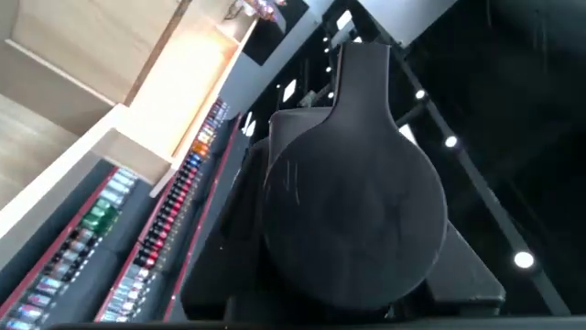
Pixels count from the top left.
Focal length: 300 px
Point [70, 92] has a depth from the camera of 0.619 m.
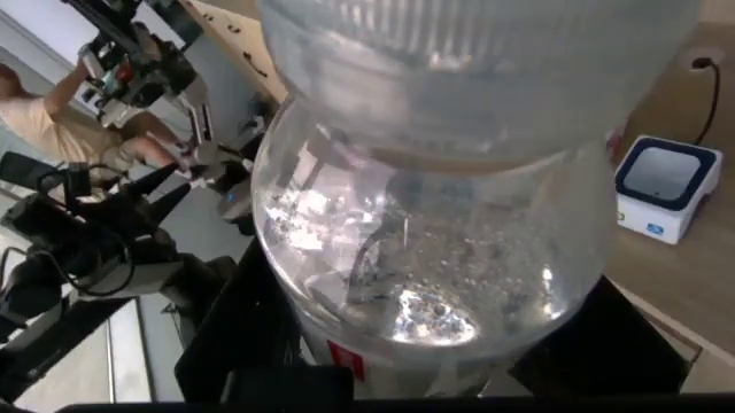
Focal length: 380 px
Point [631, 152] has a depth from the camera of 0.522 m.
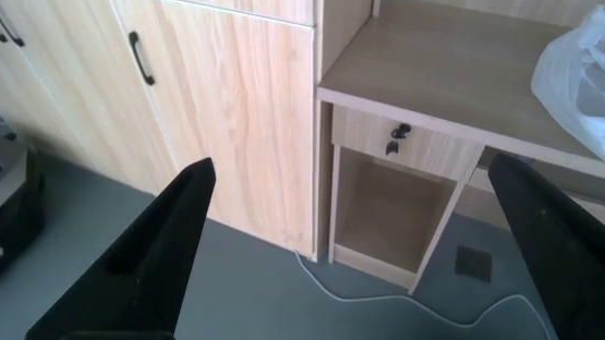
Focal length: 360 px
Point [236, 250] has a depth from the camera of 1.029 m.
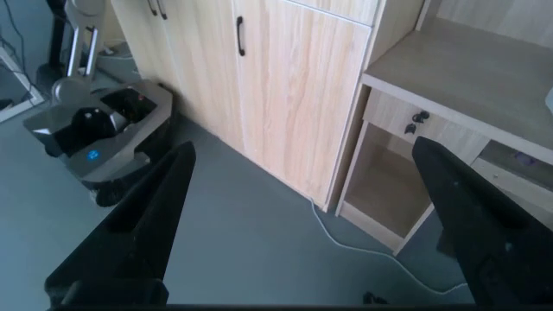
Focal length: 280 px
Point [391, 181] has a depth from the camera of 1.015 m.
